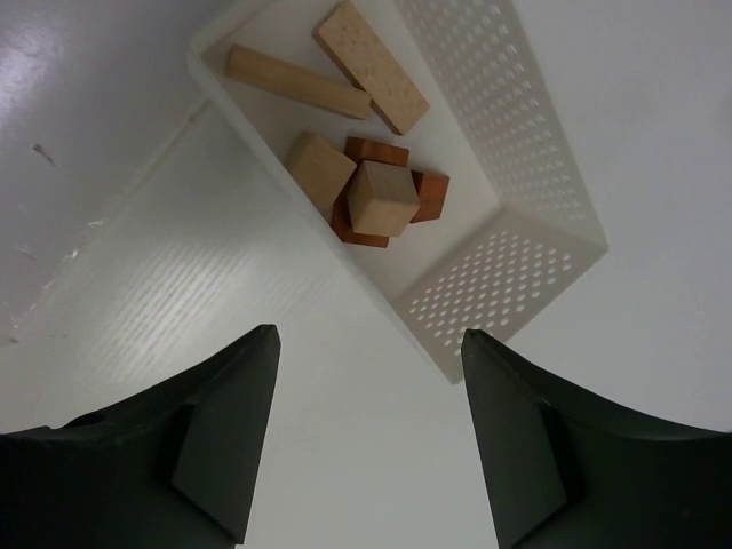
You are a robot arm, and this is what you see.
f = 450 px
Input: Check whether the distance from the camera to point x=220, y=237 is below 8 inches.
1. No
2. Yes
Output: 1
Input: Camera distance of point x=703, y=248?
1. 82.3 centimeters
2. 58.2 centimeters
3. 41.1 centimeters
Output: 3
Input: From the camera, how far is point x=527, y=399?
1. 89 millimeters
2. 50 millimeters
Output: 1
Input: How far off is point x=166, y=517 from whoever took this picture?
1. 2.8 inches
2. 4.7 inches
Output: 1
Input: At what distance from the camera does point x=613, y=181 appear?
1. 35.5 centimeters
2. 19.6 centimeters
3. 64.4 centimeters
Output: 1
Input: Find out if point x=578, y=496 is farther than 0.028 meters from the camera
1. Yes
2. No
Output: 1
